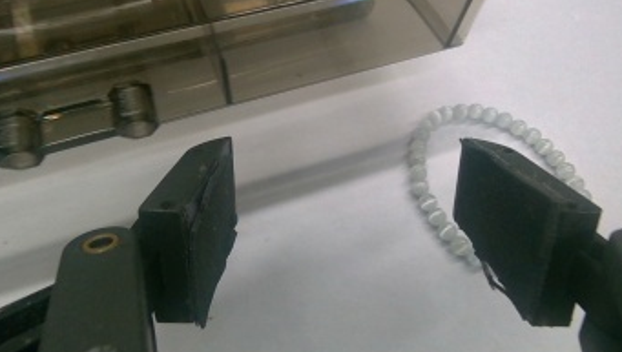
Can you tell how far the box at pixel (194, 24) is from the camera? Answer in m. No need to be exact.

0.09 meters

Straight-line distance, the spot at pixel (382, 112) to the spot at pixel (59, 223)? Answer in m. No need to be exact.

0.12 meters

Measure how far the spot at pixel (90, 267) and the box at pixel (194, 24) are from each other. Answer in m. No need to be exact.

0.05 meters

